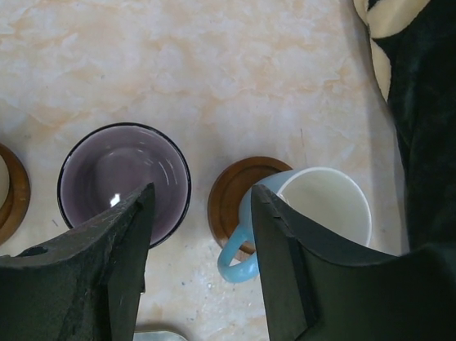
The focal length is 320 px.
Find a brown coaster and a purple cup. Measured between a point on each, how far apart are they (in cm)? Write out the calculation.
Brown coaster: at (242, 174), depth ≈ 32.3 cm
Purple cup: at (124, 157), depth ≈ 29.5 cm
Offset in the image plane ≈ 11.2 cm
Depth offset = 32.3 − 29.5 = 2.8 cm
Distance = √(offset in the image plane² + depth offset²) = √(11.2² + 2.8²) = 11.5 cm
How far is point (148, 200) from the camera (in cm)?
13.3
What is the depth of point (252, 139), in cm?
34.3
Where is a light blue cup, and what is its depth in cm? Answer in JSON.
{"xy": [322, 193], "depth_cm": 27.1}
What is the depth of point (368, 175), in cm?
37.1
